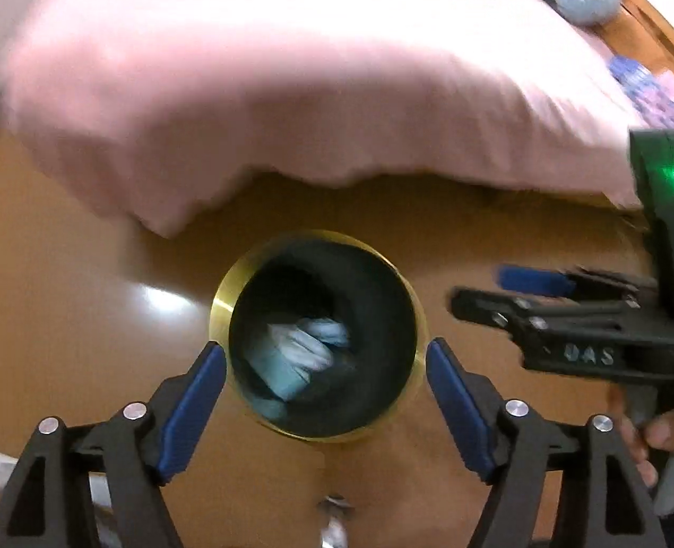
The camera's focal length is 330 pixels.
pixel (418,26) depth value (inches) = 12.5
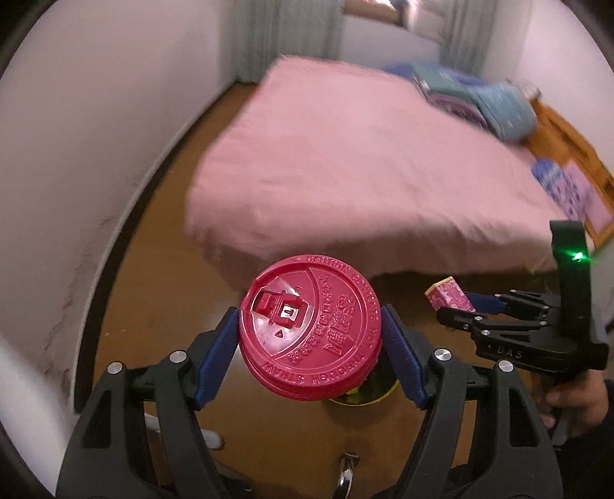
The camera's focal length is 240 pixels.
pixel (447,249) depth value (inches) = 21.9
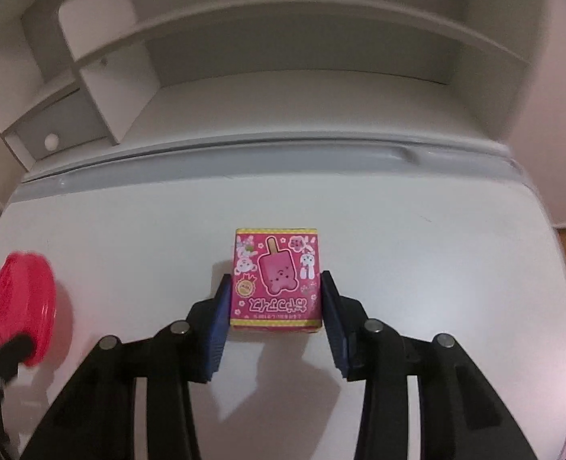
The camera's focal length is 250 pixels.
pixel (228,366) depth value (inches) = 5.0
